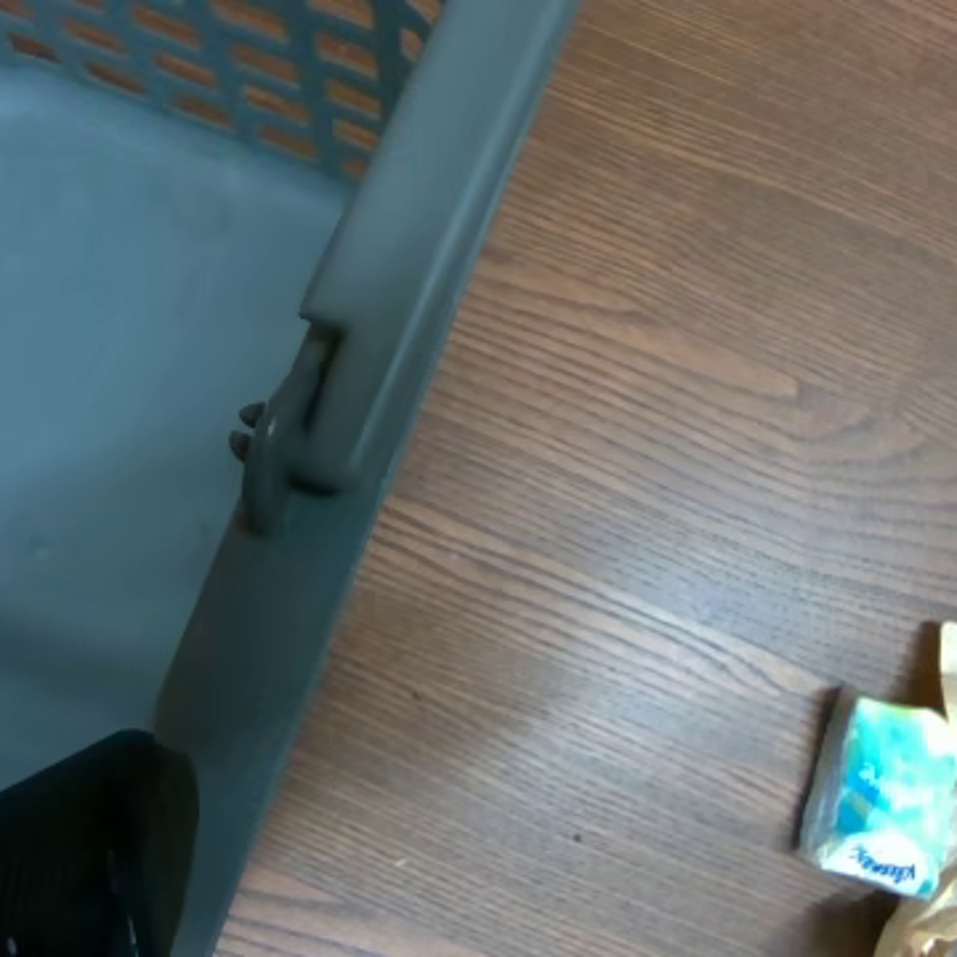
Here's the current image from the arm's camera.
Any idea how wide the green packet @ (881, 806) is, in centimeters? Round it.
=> I'd say 6 centimeters.
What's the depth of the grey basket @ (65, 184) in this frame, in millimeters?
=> Maybe 377 millimeters.
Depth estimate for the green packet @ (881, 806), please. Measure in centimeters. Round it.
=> 35 centimeters, roughly.
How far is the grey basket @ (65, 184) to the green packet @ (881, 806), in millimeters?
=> It's about 438 millimeters.
